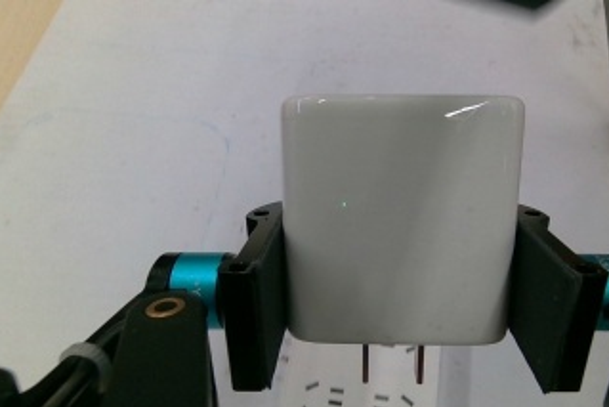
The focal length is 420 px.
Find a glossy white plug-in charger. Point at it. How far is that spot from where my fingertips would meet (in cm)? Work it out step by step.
Where the fingertips would meet: pixel (390, 256), depth ~ 11.4 cm
Glossy white plug-in charger: pixel (403, 161), depth ~ 8.1 cm
Forward = object depth - fingertip depth = 8.1 - 11.4 = -3.3 cm
Right of the fingertips ~ 0.0 cm
Down from the fingertips ~ -2.1 cm
Total distance = sqrt(forward**2 + right**2 + down**2) = sqrt((-3.3)**2 + 0.0**2 + (-2.1)**2) = 3.9 cm
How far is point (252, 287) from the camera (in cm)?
7.2
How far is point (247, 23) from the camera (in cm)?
39.7
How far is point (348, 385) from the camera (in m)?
0.233
